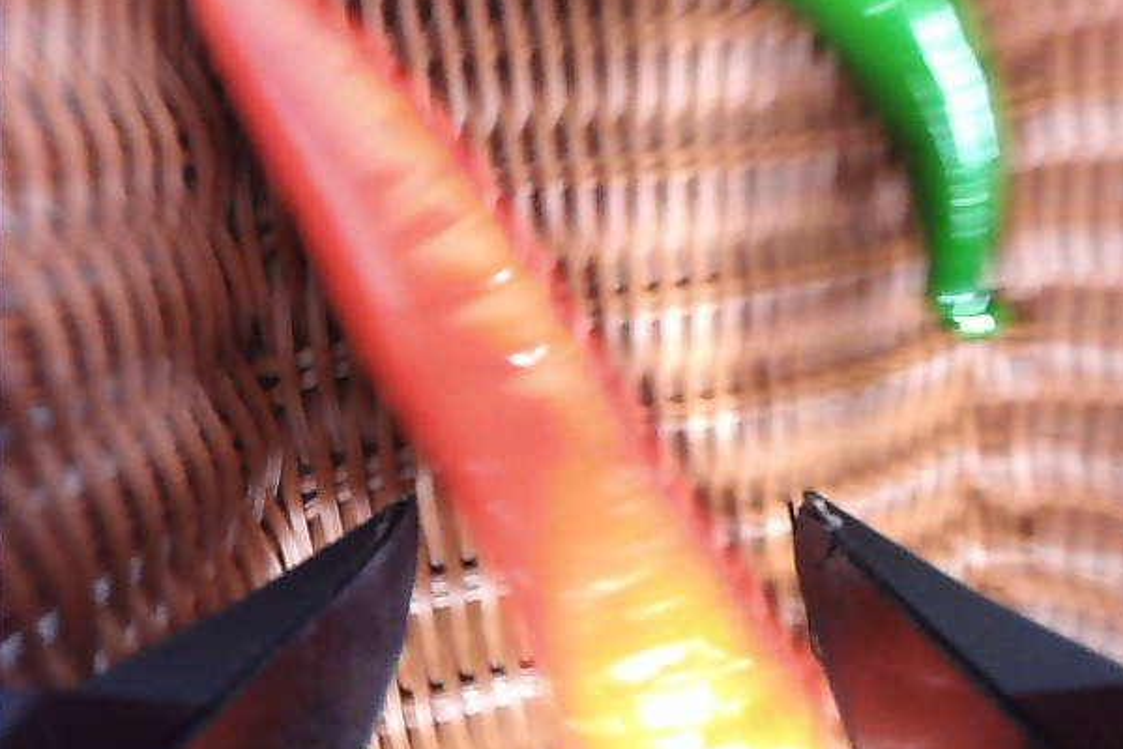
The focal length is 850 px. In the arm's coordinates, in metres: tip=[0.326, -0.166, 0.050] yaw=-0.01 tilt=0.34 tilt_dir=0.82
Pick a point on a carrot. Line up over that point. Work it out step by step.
Carrot: pixel (689, 697)
Going straight down, the gripper lands at: (616, 555)
Error right in the picture ≈ 0.009 m
Error up in the picture ≈ -0.019 m
Picture right, in the arm's axes = (cos(yaw), sin(yaw)) = (cos(-0.01), sin(-0.01)) = (1.000, -0.010)
Picture up, in the arm's axes = (-sin(yaw), cos(yaw)) = (0.010, 1.000)
Move = error right × picture right + error up × picture up = 0.009 × (1.000, -0.010) + (-0.019) × (0.010, 1.000) = (0.009, -0.019) m
Goal = tip + move = (0.326, -0.166) + (0.009, -0.019) = (0.335, -0.185) m
Distance to move = √(0.009² + (-0.019)²) = 0.021 m
Lined up before the move (within 0.02 m)? 0.021 ≥ 0.02, so no
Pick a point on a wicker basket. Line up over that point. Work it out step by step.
Wicker basket: pixel (197, 435)
Going straight down, the gripper lands at: (616, 555)
Error right in the picture ≈ -0.057 m
Error up in the picture ≈ 0.019 m
Picture right, in the arm's axes = (cos(yaw), sin(yaw)) = (cos(-0.01), sin(-0.01)) = (1.000, -0.010)
Picture up, in the arm's axes = (-sin(yaw), cos(yaw)) = (0.010, 1.000)
Move = error right × picture right + error up × picture up = -0.057 × (1.000, -0.010) + 0.019 × (0.010, 1.000) = (-0.057, 0.020) m
Goal = tip + move = (0.326, -0.166) + (-0.057, 0.020) = (0.269, -0.146) m
Distance to move = √((-0.057)² + 0.020²) = 0.060 m
Lined up before the move (within 0.02 m)? 0.060 ≥ 0.02, so no
